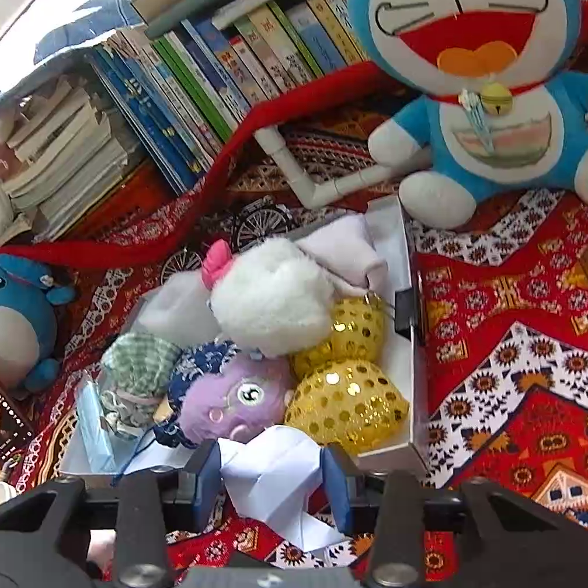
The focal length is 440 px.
### If this photo were flipped upside down, would the purple plush at (235,404) appear above the fluffy white plush at (274,301)?
Yes

### After rotating the image 180 degrees, would the purple plush at (235,404) be shown higher than the fluffy white plush at (274,301)?
Yes

